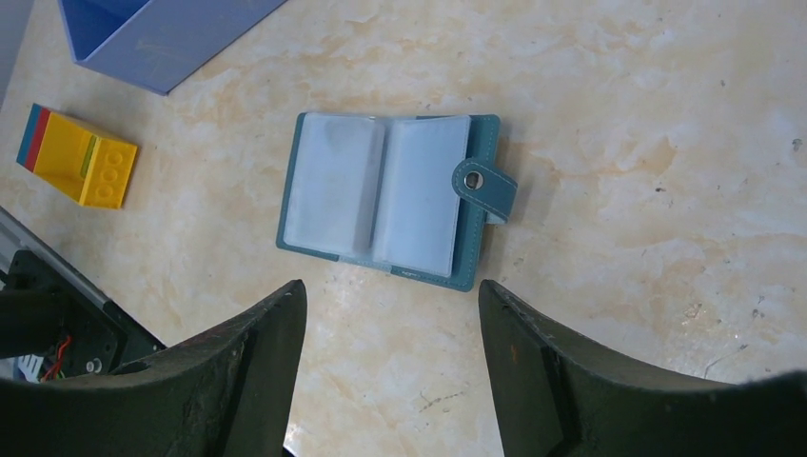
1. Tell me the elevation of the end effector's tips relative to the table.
4.5 inches
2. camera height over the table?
9.9 inches
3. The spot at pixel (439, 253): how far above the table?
0.8 inches
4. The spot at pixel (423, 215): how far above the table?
0.7 inches
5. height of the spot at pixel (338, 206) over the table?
0.6 inches
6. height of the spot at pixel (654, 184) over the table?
0.0 inches
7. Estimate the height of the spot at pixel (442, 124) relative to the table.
0.8 inches
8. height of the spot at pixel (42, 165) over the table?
1.1 inches
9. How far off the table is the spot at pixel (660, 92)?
0.0 inches
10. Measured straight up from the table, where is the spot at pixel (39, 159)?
1.3 inches
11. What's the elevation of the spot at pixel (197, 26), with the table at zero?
1.3 inches
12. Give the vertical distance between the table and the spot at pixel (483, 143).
0.8 inches
